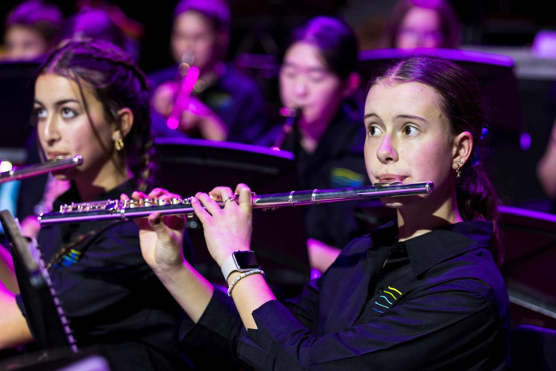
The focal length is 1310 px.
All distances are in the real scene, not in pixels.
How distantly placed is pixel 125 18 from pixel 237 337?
7437 millimetres

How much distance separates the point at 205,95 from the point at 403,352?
5480mm

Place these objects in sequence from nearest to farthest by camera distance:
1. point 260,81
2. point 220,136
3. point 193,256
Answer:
point 193,256 → point 220,136 → point 260,81

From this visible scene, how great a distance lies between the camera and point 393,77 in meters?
3.07

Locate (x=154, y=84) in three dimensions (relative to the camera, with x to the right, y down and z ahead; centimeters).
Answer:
(-77, -63, 817)

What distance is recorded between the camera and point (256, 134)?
765 centimetres

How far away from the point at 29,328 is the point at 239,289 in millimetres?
600

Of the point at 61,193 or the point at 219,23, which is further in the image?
the point at 219,23

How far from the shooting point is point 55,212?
345 cm

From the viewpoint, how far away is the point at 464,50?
798 cm

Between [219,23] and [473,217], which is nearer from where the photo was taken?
[473,217]

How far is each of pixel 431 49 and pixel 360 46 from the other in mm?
4661

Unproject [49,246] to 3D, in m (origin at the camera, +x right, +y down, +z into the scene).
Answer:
(-0.71, 0.19, 4.06)

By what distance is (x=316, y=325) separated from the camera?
11.2 ft

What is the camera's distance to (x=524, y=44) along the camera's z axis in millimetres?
9783

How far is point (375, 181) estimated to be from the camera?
305 cm

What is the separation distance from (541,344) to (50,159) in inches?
66.0

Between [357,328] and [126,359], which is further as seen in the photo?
[126,359]

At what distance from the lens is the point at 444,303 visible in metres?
2.67

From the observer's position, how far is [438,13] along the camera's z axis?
6.43 meters

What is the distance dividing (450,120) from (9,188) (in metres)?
3.66

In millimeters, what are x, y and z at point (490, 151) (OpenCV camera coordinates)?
(567, -90, 3488)

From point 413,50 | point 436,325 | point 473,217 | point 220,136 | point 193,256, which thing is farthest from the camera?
point 220,136
